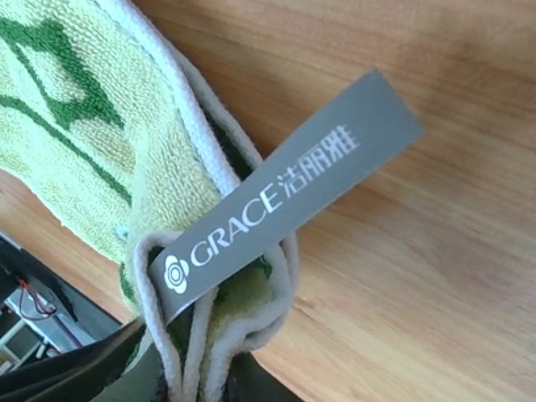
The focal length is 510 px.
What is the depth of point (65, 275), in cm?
42.8
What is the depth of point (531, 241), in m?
0.092
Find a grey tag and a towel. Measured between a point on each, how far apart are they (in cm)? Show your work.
Grey tag: at (365, 125), depth: about 8.1 cm
Towel: at (50, 76), depth: about 13.4 cm
Offset across the image: about 7.2 cm
Depth offset = 13.4 - 8.1 = 5.3 cm
Straight-line distance = sqrt(offset across the image^2 + depth offset^2) = sqrt(7.2^2 + 5.3^2) = 8.9 cm
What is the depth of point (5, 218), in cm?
42.6
